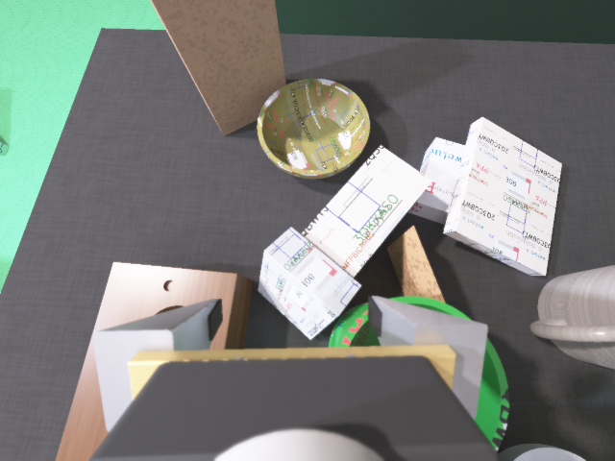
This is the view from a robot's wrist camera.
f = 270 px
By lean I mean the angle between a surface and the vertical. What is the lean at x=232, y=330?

approximately 1 deg

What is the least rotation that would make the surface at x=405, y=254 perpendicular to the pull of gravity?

approximately 90 deg

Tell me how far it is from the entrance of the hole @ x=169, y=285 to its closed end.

approximately 3 millimeters

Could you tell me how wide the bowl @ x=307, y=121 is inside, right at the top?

approximately 102 millimeters

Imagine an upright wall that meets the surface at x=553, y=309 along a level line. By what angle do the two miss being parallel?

approximately 3 deg

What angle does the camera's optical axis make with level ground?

approximately 74 deg

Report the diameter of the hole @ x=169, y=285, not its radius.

approximately 9 millimeters

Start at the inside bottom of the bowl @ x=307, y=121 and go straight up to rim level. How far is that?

approximately 31 millimeters

